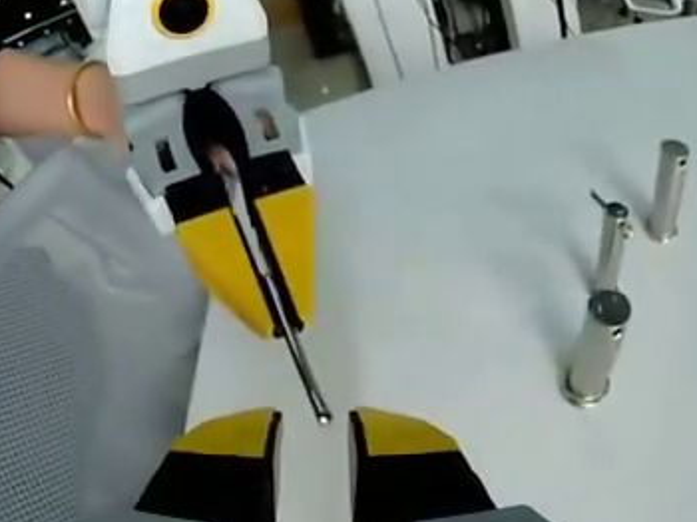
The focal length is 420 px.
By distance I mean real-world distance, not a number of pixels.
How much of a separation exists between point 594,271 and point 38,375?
1.172ft

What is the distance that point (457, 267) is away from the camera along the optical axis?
27.3 cm

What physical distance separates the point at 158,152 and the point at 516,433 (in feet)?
0.68

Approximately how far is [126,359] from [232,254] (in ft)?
0.70

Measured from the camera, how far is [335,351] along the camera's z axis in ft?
0.83

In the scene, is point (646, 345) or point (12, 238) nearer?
point (646, 345)

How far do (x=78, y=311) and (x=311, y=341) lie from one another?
17.1cm

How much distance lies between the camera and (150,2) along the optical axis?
13.5 centimetres

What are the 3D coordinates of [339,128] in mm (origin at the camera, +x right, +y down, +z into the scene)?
(-8, -154, 475)

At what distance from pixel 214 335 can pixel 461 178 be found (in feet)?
0.76

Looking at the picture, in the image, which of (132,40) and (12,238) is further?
(12,238)

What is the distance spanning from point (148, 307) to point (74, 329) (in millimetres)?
67

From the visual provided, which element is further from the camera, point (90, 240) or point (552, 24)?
point (552, 24)

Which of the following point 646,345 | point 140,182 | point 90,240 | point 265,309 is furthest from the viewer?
point 90,240

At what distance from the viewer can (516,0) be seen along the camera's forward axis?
163.9 centimetres

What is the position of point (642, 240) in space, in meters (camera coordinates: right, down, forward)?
(0.199, -0.009, 0.234)

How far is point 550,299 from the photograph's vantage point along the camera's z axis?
0.758 ft

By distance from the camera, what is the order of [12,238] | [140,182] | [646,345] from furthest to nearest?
1. [12,238]
2. [646,345]
3. [140,182]

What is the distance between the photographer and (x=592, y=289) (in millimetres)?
224

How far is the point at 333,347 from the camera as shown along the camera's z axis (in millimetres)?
255

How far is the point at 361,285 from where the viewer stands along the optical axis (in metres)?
0.29

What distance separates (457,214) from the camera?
310 millimetres

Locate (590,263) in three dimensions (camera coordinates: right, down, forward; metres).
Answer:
(0.154, 0.005, 0.238)
